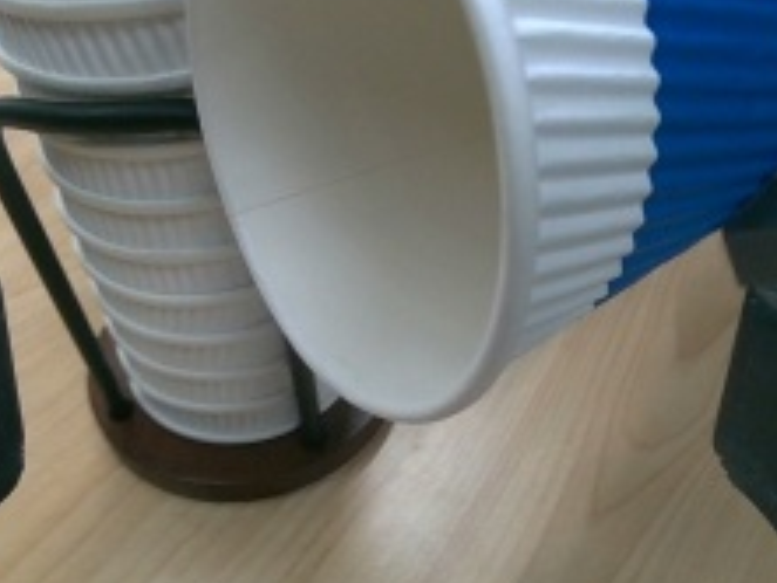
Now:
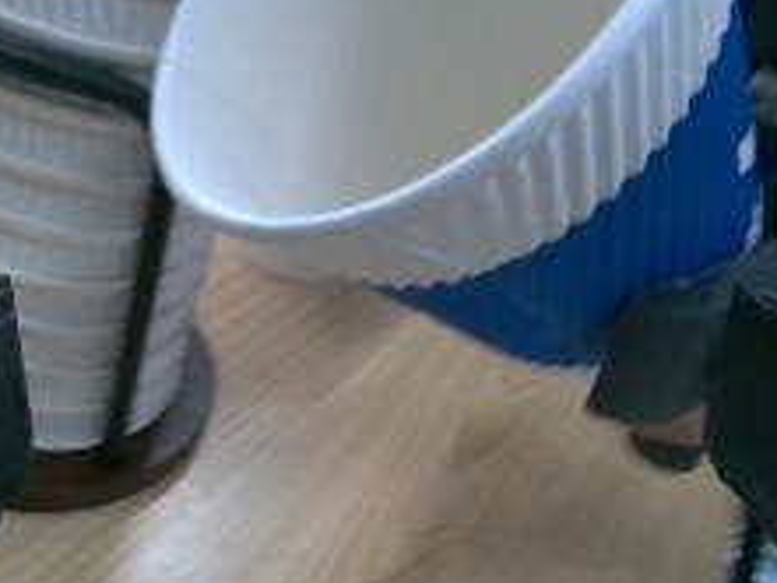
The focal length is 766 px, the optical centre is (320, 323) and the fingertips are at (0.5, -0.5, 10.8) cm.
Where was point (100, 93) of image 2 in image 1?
[175, 124]
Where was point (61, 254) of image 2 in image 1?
[202, 272]
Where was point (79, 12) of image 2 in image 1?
[132, 55]
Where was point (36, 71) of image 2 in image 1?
[114, 122]
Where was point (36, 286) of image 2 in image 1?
[191, 306]
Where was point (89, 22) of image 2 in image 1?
[144, 61]
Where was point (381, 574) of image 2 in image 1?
[612, 497]
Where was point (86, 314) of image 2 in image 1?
[244, 318]
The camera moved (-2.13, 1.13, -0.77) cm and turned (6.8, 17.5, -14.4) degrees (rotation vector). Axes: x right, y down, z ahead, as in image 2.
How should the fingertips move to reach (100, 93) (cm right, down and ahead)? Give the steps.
Same point in image 1: (175, 124)
Lens distortion: small
With the camera's turn undone = (175, 124) rotated by (-6.8, -17.5, 14.4) degrees = (-31, 141)
Parallax in x = -31 - 100 = -131 px
Pixels from centre = -31 - 320 = -351 px
Depth = (focal length × move right - pixels from centre × move ahead) / parallax = (766 × (-2.13) - (-351) × (-0.77)) / (-131) = (-1631.58 - 270.27) / (-131) = -1901.85 / (-131) = 14.5 cm
Right of the camera = (x - centre x) × depth / focal length = (100 - 320) × 14.5 / 766 = -4.2 cm
Down from the camera = (y - centre y) × depth / focal length = (93 - 323) × 14.5 / 766 = -4.4 cm
From the fingertips = (right, down, depth) - fingertips = (-4.2, -4.4, 14.5) - (0.5, -0.5, 10.8) = (-4.7, -3.9, 3.7) cm
Between the fingers? no
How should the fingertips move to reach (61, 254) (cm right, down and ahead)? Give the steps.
Same point in image 1: (202, 272)
Lens distortion: small
With the camera's turn undone = (202, 272) rotated by (-6.8, -17.5, 14.4) degrees = (-48, 300)
Parallax in x = -48 - 61 = -109 px
Pixels from centre = -48 - 320 = -368 px
Depth = (focal length × move right - pixels from centre × move ahead) / parallax = (766 × (-2.13) - (-368) × (-0.77)) / (-109) = (-1631.58 - 283.36) / (-109) = -1914.94 / (-109) = 17.6 cm
Right of the camera = (x - centre x) × depth / focal length = (61 - 320) × 17.6 / 766 = -6.0 cm
Down from the camera = (y - centre y) × depth / focal length = (254 - 323) × 17.6 / 766 = -1.6 cm
From the fingertips = (right, down, depth) - fingertips = (-6.0, -1.6, 17.6) - (0.5, -0.5, 10.8) = (-6.5, -1.1, 6.8) cm
Between the fingers? no
